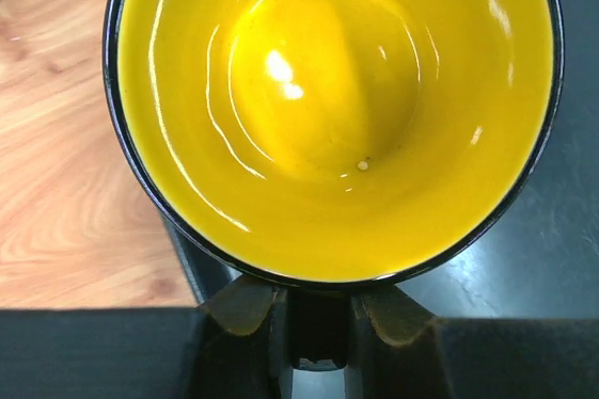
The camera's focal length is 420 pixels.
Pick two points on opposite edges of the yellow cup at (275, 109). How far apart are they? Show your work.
Physical size ~ 9.6 cm
Edges: (110, 109), (554, 109)
Size in pixels = 554 - 110 = 444 px
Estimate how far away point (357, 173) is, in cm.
12.0
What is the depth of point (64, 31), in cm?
23.6
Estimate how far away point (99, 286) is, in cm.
24.5
